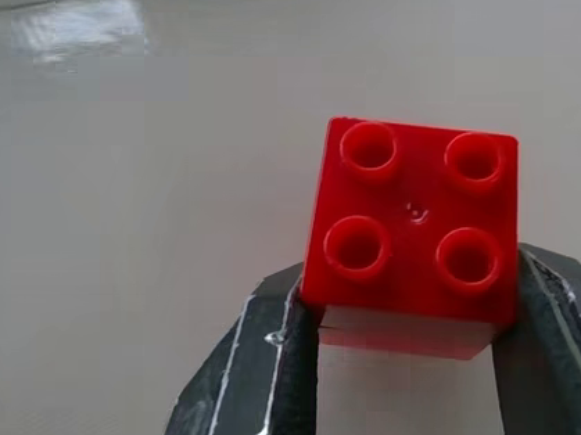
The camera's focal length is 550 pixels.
**Question:** What depth would a depth sensor at the camera report for the red cube? (in mm) Number only.
**Answer:** 82

**Question:** Does a 20 mm opening suffice to grasp the red cube across its width? True or false?
**Answer:** False

